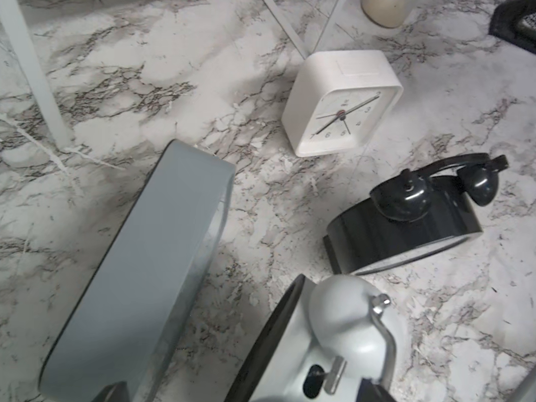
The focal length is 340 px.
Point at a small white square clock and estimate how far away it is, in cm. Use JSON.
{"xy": [346, 91], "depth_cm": 26.9}
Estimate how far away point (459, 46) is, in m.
0.465
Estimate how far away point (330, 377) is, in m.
0.141
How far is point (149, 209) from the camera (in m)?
0.178
